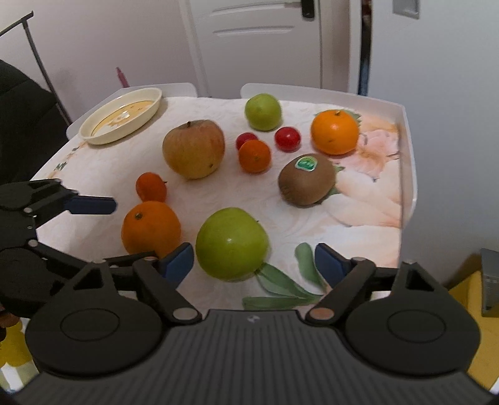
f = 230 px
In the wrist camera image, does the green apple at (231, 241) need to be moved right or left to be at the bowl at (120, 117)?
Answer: Left.
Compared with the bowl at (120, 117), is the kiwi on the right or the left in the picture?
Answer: Right.
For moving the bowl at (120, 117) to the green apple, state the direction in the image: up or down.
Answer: Down.
